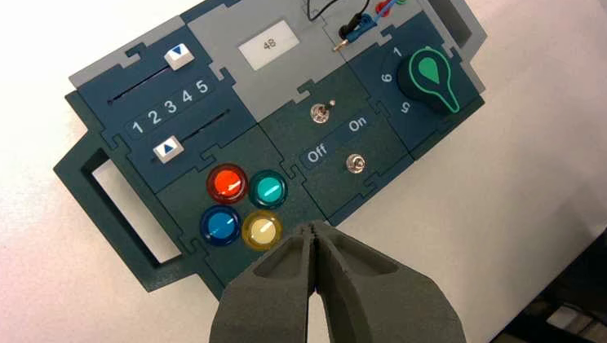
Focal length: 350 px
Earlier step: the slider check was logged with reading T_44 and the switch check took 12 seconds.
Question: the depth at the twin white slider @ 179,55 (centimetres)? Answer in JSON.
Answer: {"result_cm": 26.7}

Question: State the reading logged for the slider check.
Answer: T_44

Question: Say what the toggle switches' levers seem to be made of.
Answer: Shiny metal

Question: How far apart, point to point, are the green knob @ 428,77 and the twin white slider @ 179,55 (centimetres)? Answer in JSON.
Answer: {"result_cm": 21.0}

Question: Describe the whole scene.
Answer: A dark blue, green and grey panel made of interlocking pieces lies on a pale surface, with a dark gripper reaching in from the bottom edge. The panel holds two sliders, four round coloured buttons, two toggle switches, a rotary dial, a small display and some cables. Part of a dark area is visible at the lower right.

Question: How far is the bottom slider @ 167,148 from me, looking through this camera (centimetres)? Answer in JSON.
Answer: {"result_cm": 26.4}

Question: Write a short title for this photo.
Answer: Control panel beneath a gripper

